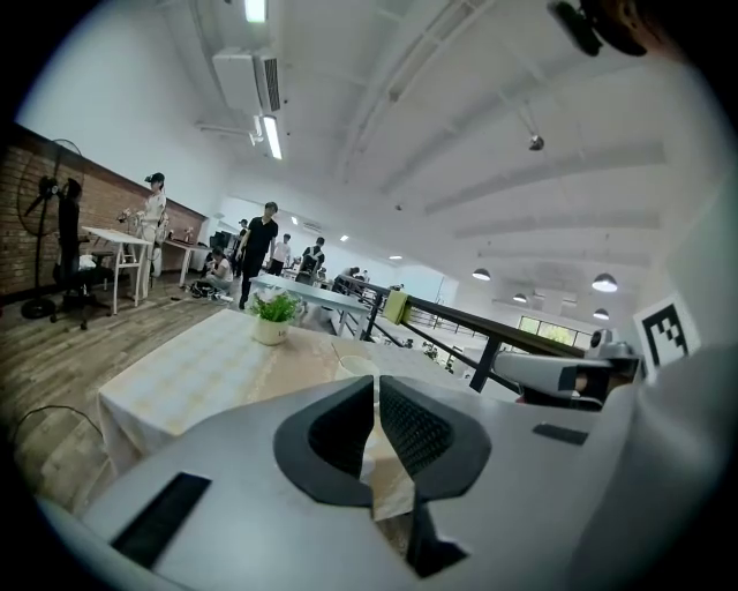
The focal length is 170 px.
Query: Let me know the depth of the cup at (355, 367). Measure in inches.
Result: Its depth is about 16.2 inches.
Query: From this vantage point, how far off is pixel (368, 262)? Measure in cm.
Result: Somewhere near 569.1 centimetres.
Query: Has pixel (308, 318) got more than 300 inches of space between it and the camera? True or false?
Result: False
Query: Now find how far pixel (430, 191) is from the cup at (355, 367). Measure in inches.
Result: Estimated: 172.7 inches.
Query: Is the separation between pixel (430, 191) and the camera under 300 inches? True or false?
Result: True
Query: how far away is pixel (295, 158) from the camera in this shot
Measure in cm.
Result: Estimated at 330.4 centimetres.
